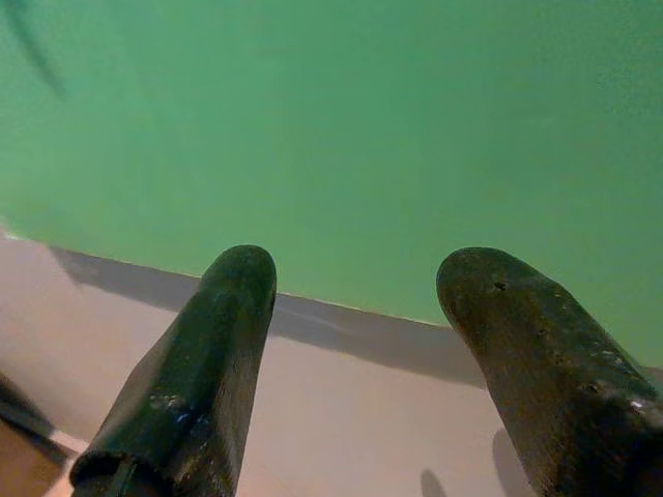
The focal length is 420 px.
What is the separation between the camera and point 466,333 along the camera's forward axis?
89 mm

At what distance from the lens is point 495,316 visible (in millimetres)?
78

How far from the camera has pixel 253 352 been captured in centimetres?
8.0

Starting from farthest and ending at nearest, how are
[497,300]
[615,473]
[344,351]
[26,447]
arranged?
1. [26,447]
2. [344,351]
3. [497,300]
4. [615,473]

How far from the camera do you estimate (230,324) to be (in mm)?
69

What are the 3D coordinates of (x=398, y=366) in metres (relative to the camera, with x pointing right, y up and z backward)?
(0.031, -0.057, -0.197)

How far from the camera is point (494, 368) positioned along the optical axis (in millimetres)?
80

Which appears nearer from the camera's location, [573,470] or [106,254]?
[573,470]

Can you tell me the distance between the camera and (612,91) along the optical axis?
0.09 meters

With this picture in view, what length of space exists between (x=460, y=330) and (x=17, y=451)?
1013 millimetres

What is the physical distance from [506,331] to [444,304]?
0.071ft

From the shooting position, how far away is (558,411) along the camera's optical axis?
61mm

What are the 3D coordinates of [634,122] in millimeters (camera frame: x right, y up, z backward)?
(69, 28, -95)

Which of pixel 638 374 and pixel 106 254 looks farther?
pixel 106 254

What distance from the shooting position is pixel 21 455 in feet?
2.63

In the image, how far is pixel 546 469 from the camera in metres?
0.07

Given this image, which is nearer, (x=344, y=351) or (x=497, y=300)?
(x=497, y=300)

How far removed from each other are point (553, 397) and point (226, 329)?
0.169ft

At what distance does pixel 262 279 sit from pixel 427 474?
0.24 metres

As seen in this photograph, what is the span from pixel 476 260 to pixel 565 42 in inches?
2.06

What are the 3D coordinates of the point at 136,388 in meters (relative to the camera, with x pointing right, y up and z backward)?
(-0.028, -0.021, -0.060)

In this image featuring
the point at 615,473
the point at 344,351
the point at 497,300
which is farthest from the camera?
the point at 344,351
